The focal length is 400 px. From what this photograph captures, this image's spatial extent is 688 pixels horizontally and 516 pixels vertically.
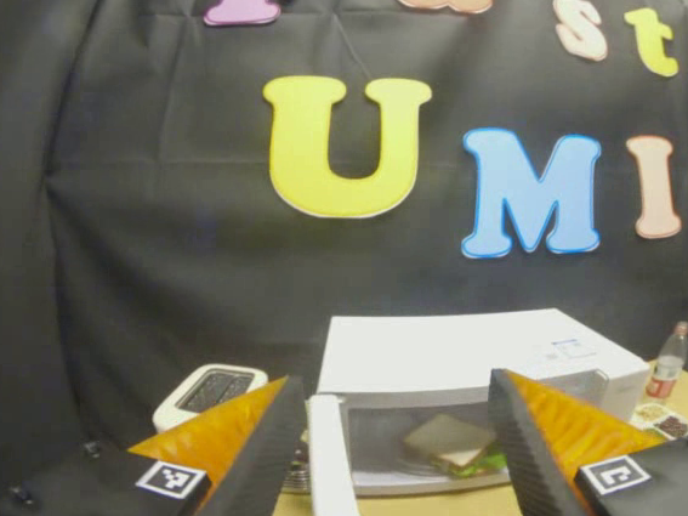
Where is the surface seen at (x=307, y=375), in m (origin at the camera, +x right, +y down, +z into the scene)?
(-0.083, 0.290, 0.803)

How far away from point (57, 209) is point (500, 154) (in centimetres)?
100.5

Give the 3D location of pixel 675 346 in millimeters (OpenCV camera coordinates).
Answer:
(664, 245, 565)

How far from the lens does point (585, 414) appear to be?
0.102m

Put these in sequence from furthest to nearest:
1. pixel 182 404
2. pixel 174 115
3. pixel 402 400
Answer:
1. pixel 174 115
2. pixel 182 404
3. pixel 402 400

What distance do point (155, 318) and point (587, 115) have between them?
114.6 cm

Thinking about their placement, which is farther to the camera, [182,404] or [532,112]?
[532,112]

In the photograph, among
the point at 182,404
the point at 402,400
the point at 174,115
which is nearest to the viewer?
the point at 402,400

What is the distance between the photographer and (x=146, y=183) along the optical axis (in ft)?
2.365

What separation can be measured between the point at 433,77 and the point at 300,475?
907mm

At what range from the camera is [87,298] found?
2.421 ft

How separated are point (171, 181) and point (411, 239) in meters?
0.515

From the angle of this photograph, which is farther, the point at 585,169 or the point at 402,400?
the point at 585,169

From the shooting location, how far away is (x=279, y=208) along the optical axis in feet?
2.476

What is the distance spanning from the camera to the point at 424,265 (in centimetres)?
79.2

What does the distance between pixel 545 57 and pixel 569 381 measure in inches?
32.86

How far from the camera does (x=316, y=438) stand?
1.118 feet

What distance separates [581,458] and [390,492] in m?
0.577

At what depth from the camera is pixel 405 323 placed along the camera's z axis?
63.2cm

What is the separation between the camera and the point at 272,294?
77.0cm

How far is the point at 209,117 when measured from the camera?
2.391ft

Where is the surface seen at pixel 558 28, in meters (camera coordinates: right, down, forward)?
(0.554, -0.669, 0.728)

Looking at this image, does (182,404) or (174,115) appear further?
(174,115)
